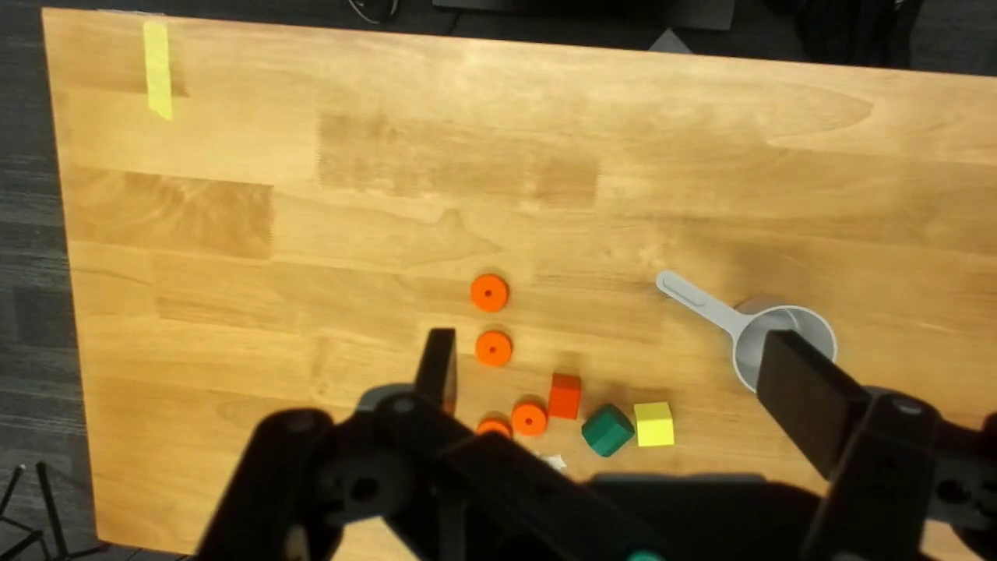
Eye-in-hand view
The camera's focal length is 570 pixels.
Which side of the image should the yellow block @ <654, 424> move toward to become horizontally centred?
Left.
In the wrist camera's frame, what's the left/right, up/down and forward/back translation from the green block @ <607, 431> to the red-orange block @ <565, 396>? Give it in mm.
Left 41 mm, up 32 mm, forward 4 mm.
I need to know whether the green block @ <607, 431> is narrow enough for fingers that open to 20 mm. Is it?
Nope.
